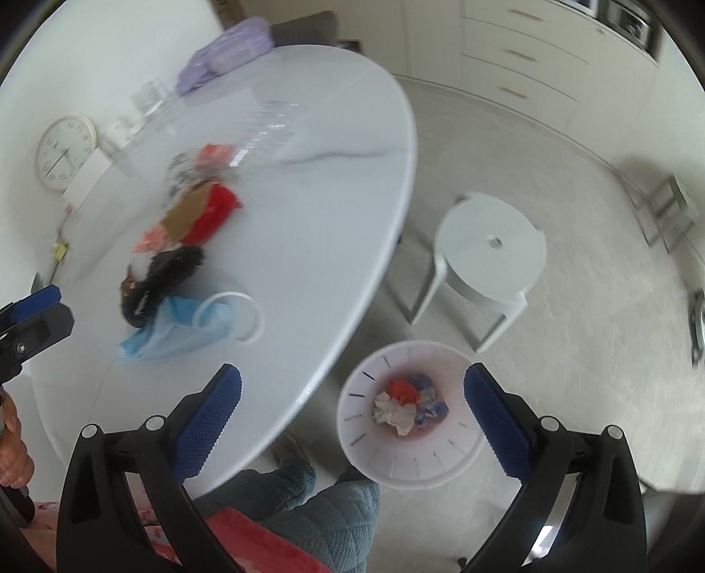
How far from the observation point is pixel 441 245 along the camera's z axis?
584 mm

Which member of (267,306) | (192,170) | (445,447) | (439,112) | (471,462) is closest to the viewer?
(267,306)

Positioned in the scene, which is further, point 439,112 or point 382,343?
point 439,112

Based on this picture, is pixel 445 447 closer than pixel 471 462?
No

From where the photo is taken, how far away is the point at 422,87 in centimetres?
152.3

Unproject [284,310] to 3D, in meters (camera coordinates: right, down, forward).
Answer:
(-0.061, 0.017, 0.241)

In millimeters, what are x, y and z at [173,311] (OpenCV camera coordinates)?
(-174, 20, 224)

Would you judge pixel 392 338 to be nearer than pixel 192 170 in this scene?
No

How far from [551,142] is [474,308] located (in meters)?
1.322

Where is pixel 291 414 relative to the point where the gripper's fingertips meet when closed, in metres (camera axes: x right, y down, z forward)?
(-0.052, 0.067, 0.080)

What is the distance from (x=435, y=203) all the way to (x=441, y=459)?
3.375 feet

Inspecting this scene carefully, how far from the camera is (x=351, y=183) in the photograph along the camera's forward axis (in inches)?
11.08

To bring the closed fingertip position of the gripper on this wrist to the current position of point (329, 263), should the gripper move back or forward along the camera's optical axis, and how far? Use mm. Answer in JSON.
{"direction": "forward", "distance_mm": 121}

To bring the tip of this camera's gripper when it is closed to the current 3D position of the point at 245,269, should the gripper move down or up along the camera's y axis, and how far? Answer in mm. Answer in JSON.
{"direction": "up", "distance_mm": 59}

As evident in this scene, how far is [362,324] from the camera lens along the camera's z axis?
3.247 feet

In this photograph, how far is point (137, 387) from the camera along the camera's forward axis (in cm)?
23.9

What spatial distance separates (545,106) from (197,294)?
1993mm

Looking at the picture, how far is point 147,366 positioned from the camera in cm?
24.6

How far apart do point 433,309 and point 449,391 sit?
0.448 m

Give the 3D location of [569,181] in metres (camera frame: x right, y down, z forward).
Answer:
(1.224, -0.613, 1.069)

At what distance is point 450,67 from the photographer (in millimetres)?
1277

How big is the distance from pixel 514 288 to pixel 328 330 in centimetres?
48.1

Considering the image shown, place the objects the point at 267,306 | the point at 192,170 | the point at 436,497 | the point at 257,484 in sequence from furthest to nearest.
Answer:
1. the point at 436,497
2. the point at 257,484
3. the point at 192,170
4. the point at 267,306

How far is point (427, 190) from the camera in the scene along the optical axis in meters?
1.167

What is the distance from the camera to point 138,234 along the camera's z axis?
33.4cm

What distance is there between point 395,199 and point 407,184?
0.027 metres

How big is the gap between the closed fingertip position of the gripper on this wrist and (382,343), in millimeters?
845
